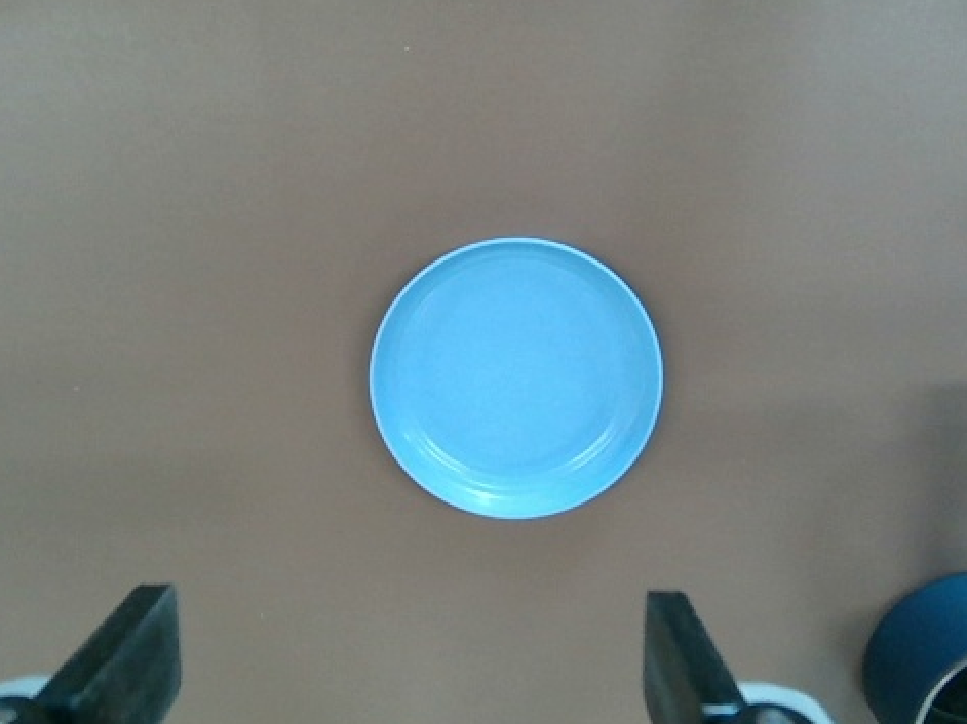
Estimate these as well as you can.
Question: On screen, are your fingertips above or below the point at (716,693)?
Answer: Above

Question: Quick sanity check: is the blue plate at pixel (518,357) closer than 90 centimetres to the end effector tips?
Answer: Yes

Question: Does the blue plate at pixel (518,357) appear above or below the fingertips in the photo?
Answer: Above

